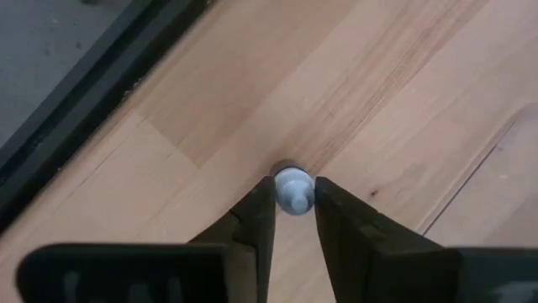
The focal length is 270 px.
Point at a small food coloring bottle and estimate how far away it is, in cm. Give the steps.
Location: (293, 189)
Opposite edges: (294, 167), (294, 215)
Size in the image = 215 - 167 = 48 px
True size: about 2.0 cm
Distance = focal length * true size / size in the image = 270 * 2.0 / 48 = 11.2 cm
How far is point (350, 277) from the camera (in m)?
0.074
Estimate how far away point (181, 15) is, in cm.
12.5
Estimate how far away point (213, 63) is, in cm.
13.0
